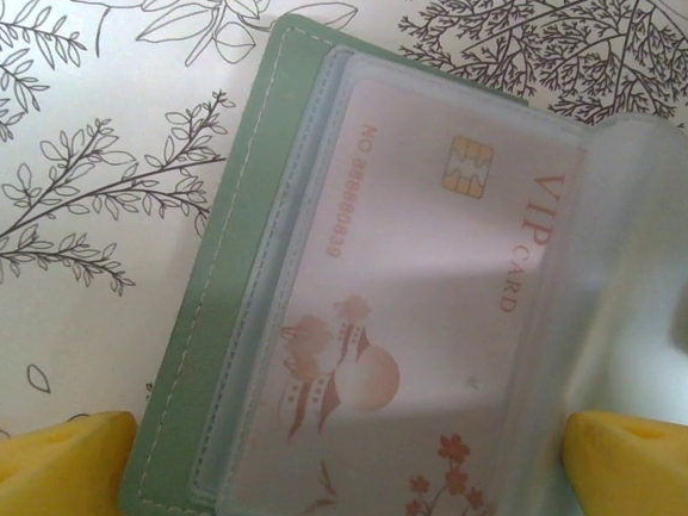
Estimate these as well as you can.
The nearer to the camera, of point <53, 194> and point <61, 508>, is point <61, 508>.
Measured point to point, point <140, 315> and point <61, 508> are four centimetres apart.
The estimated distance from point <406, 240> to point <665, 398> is six centimetres.
